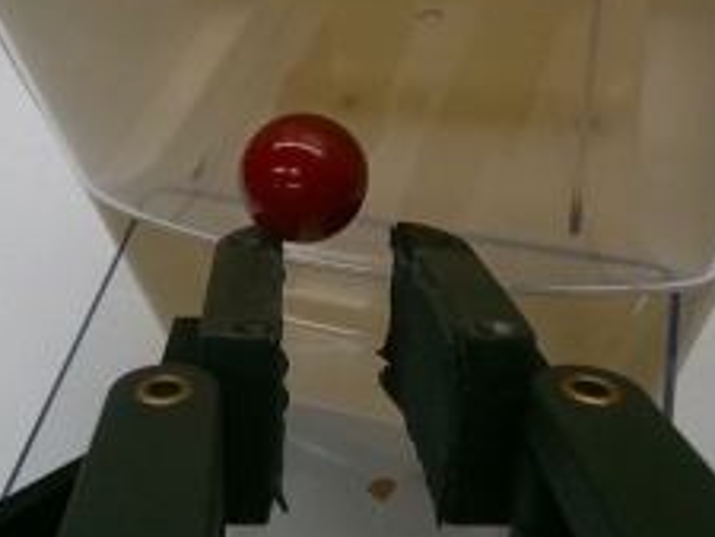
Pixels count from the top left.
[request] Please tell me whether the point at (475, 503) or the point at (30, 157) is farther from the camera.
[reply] point at (30, 157)
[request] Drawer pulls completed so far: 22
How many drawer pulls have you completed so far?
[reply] I have completed 22 drawer pulls so far.
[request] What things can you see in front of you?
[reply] I can see a glossy red ball, a clear container, my two dark gripper fingers and a small brown speck on a pale surface.
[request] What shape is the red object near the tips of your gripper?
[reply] It is round, like a ball.
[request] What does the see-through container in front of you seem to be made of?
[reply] It seems to be made of clear plastic.
